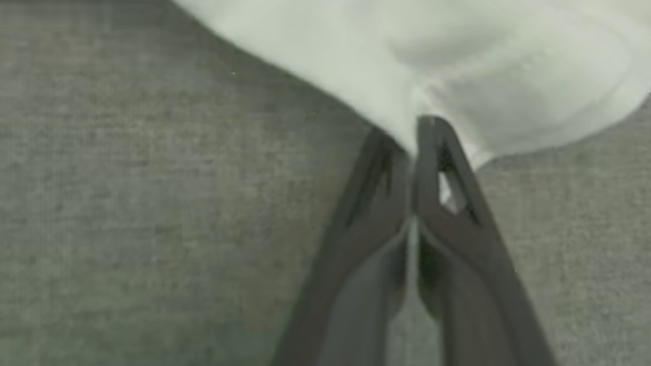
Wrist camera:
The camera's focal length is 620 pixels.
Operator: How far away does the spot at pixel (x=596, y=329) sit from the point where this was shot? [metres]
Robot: ~0.118 metres
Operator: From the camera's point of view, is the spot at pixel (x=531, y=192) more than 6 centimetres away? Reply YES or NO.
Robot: YES
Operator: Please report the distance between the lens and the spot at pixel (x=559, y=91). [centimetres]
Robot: ~10.3 centimetres
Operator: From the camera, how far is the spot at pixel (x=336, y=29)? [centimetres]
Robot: ~10.0 centimetres
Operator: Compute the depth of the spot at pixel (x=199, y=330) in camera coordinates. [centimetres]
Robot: ~9.6 centimetres
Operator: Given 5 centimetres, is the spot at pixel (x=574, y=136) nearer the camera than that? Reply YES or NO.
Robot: NO
